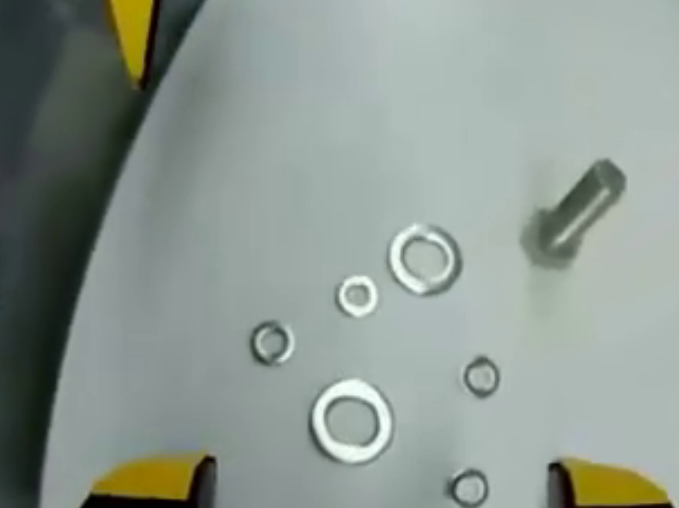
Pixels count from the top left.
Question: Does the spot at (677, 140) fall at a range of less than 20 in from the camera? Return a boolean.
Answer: True

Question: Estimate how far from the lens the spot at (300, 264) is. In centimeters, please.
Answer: 22.4 cm

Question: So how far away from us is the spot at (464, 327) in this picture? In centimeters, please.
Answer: 21.5 cm

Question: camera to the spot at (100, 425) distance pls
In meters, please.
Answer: 0.184 m

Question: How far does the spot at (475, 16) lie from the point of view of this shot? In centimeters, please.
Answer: 31.9 cm

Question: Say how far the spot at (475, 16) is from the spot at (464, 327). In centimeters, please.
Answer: 24.1 cm

